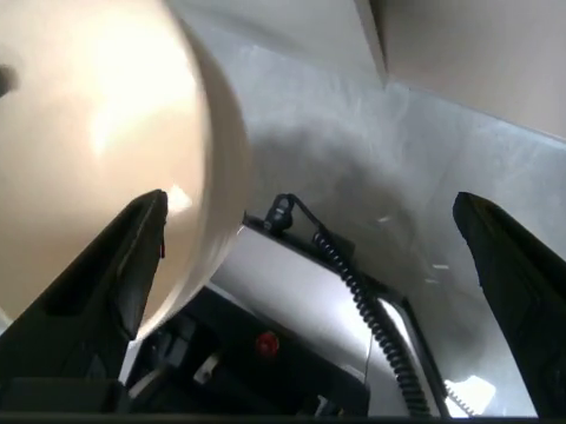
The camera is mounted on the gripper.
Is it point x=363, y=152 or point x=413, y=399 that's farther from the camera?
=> The farther one is point x=363, y=152.
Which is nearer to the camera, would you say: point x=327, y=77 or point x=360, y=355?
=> point x=360, y=355
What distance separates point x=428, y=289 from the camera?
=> Estimated at 62.6 centimetres.
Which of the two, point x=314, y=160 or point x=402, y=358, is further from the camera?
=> Point x=314, y=160 is deeper.
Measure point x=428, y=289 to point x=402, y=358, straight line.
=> About 25.9 centimetres.
